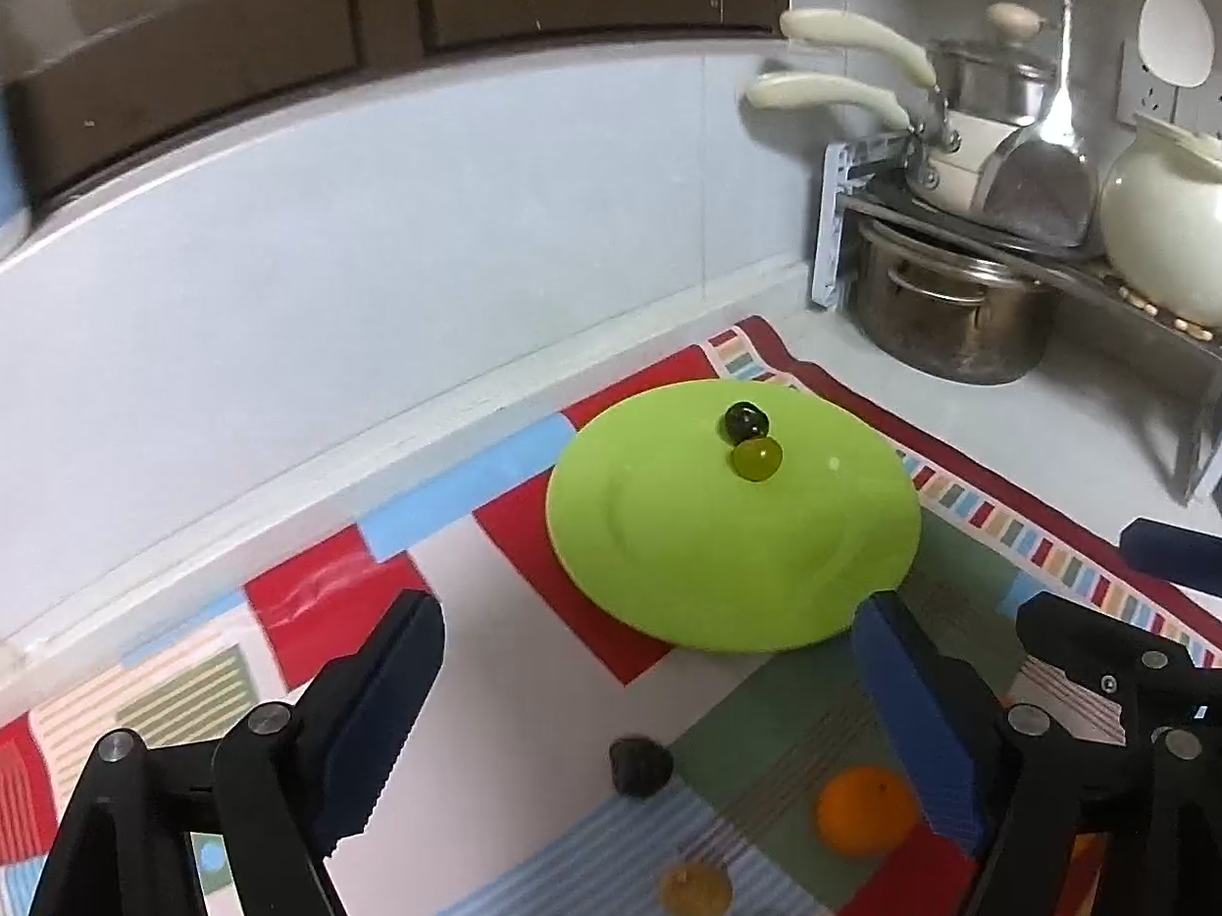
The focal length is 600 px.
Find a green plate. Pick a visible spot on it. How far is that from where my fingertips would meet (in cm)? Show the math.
Where the fingertips would meet: pixel (647, 592), depth ≈ 13.1 cm
Green plate: pixel (695, 556), depth ≈ 33.3 cm
Forward = object depth - fingertip depth = 33.3 - 13.1 = 20.2 cm
Right of the fingertips ≈ 2.7 cm
Down from the fingertips ≈ 3.3 cm
Straight-line distance = √(forward² + right² + down²) = √(20.2² + 2.7² + 3.3²) = 20.6 cm
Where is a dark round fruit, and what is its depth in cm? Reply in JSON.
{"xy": [641, 764], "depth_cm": 22.4}
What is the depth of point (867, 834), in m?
0.19
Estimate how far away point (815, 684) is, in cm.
27.1
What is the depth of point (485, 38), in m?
0.32
